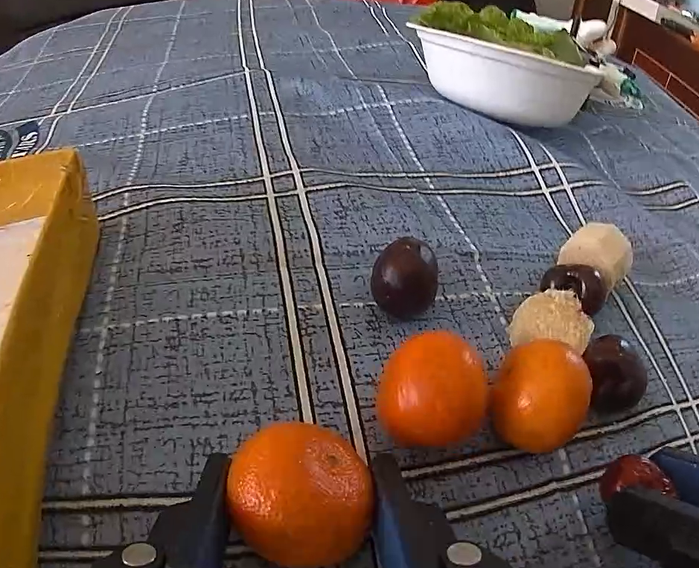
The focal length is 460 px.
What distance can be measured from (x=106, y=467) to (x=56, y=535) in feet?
0.091

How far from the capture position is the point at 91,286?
16.8cm

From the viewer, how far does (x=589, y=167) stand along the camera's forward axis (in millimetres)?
288

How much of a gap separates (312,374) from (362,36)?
15.57 inches

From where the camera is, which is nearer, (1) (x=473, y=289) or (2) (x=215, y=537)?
(2) (x=215, y=537)

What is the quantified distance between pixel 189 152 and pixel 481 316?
178 mm

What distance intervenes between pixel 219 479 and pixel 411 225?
14.0 cm

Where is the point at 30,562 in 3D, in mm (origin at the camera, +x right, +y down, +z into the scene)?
(-85, 72, 83)

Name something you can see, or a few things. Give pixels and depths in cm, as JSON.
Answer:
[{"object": "yellow tray", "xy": [21, 322], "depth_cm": 10.6}, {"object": "orange", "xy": [299, 493], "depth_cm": 9.3}]

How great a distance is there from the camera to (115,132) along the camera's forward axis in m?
0.257

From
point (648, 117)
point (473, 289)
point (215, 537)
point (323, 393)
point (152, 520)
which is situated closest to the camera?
point (215, 537)

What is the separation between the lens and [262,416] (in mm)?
138

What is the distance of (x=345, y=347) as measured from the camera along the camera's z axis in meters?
0.160

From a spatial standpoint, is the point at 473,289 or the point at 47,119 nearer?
the point at 473,289

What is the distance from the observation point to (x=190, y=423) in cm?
13.3

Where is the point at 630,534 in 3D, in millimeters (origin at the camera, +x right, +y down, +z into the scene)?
(82, 66, 97)

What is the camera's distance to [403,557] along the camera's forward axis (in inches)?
2.98

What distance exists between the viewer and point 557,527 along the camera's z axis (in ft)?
0.390
